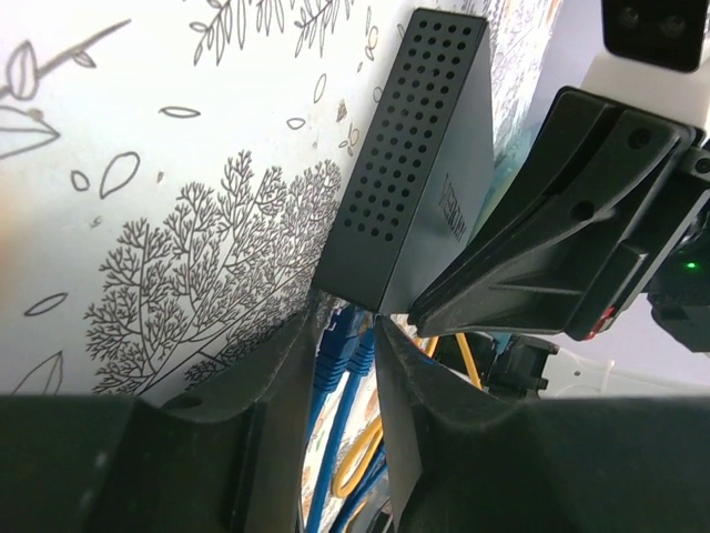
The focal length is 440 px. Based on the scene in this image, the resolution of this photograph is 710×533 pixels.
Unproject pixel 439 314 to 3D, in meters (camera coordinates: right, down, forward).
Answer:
(0.038, 0.018, 0.178)

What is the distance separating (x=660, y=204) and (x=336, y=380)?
155 millimetres

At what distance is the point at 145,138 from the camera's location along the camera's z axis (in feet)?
0.226

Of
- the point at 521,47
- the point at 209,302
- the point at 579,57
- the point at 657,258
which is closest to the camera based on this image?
the point at 209,302

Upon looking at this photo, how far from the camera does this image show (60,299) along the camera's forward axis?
65mm

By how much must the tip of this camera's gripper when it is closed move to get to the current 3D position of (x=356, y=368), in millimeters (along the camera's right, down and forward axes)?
(6, 23, 34)

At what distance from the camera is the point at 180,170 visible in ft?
0.255

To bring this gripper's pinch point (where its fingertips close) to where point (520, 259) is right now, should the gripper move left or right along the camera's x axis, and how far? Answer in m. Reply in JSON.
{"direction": "right", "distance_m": 0.074}

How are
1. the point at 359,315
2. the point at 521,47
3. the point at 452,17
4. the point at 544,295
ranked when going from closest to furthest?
the point at 452,17 < the point at 359,315 < the point at 544,295 < the point at 521,47

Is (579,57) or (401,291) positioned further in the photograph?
(579,57)

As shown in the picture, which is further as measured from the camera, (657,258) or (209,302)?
(657,258)

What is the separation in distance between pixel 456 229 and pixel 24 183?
184mm

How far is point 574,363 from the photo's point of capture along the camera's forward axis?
504 millimetres

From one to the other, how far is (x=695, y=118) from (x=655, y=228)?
0.147ft

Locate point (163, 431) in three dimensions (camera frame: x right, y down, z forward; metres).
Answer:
(-0.015, 0.013, 0.036)

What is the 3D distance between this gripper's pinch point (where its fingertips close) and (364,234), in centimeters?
3.1

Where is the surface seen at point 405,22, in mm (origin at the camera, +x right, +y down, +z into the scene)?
(19, -81, 141)

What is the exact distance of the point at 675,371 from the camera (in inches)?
27.18

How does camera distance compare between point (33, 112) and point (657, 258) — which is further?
point (657, 258)

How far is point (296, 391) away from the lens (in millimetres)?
100

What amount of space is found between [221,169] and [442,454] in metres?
0.067

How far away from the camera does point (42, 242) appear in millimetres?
60

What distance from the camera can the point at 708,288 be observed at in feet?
0.820

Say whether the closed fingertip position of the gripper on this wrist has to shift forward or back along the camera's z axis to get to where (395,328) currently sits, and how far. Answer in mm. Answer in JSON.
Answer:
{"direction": "back", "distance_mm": 23}

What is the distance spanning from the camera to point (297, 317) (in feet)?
0.444
